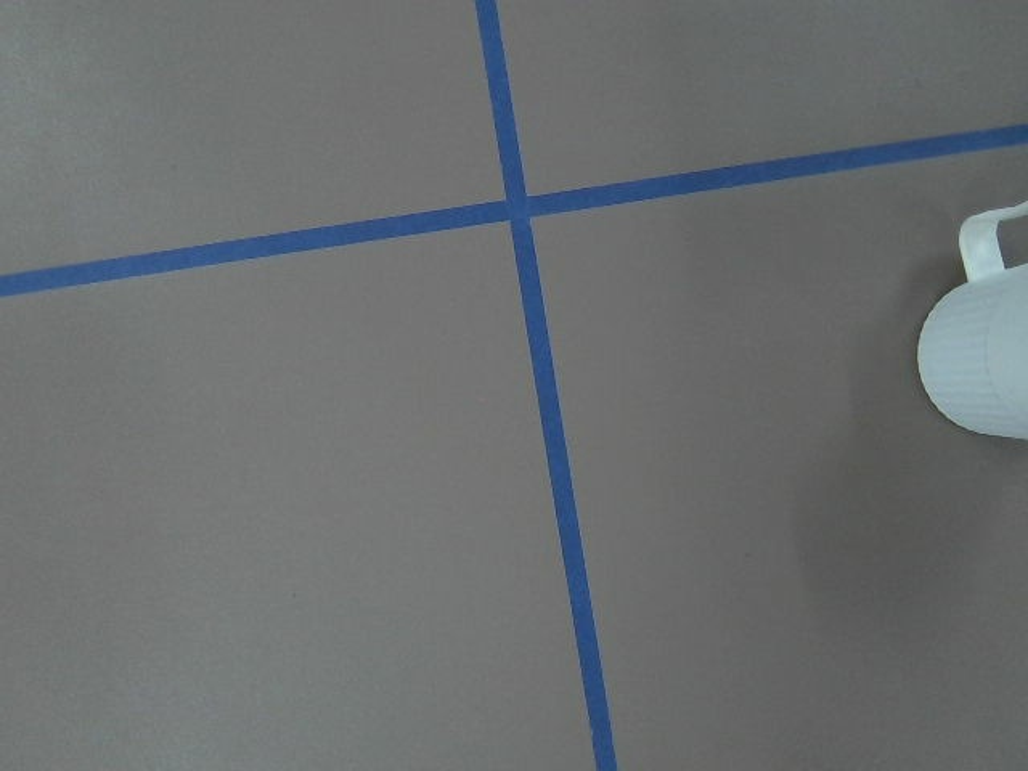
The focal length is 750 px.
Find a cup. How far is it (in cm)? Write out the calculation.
Position in the image: (972, 349)
Edges: (972, 216), (972, 429)
Span in the image = 429 - 216 = 213 px
Physical span: about 10.2 cm
Depth = focal length * physical span / span in the image = 750 * 10.2 / 213 = 35.9 cm
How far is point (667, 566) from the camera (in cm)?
36.5
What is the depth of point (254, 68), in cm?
35.7
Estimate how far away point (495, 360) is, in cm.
36.2
